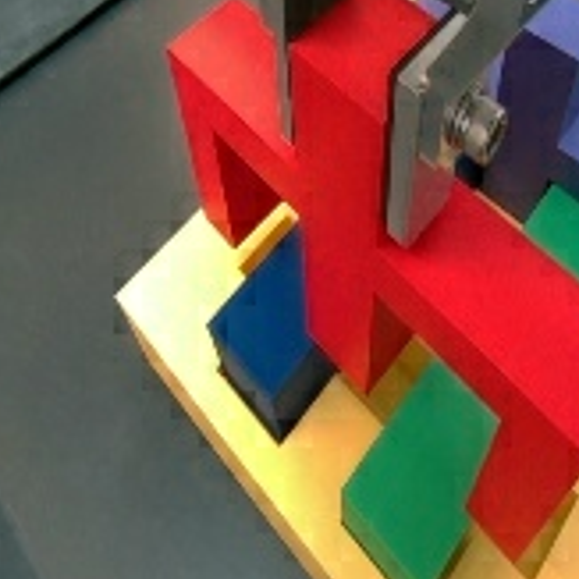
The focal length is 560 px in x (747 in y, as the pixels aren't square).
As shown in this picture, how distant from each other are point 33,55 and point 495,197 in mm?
353

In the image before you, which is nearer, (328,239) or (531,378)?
(531,378)

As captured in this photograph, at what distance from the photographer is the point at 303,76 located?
133mm

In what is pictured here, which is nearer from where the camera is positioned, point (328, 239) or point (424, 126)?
point (424, 126)

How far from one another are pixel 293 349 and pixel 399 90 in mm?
114

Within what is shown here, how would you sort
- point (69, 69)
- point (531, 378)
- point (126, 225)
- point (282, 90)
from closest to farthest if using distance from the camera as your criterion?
1. point (531, 378)
2. point (282, 90)
3. point (126, 225)
4. point (69, 69)

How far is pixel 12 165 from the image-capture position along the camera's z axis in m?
0.391

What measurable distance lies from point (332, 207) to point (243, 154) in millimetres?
41

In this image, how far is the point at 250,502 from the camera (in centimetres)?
27.3

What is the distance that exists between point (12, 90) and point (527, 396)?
1.376 ft

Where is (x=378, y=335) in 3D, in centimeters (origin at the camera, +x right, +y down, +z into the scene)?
(2.9, 1.1, 17.7)

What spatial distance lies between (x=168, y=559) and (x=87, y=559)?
0.040 metres

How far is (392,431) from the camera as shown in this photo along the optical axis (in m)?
0.194

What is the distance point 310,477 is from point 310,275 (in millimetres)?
68

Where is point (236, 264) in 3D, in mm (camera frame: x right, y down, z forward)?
(-25, -9, 266)

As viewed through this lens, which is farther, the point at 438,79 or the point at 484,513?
the point at 484,513

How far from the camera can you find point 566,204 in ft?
0.737

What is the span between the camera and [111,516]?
0.279 meters

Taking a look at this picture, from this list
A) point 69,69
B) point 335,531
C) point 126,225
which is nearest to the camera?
point 335,531

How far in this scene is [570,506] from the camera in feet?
0.691

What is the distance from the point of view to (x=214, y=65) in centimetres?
18.1

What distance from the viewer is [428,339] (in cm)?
14.8

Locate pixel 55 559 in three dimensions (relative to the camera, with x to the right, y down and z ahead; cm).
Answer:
(-11.1, 9.7, 27.4)
